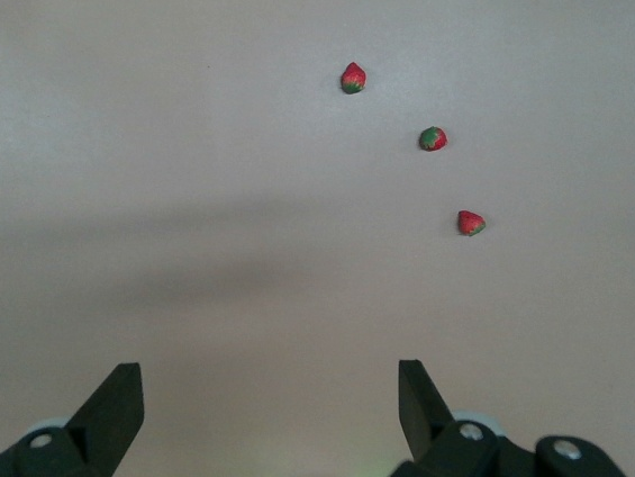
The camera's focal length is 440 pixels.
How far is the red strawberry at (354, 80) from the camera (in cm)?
57.2
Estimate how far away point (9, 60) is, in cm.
59.6
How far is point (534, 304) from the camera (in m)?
0.637
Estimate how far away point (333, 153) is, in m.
0.609
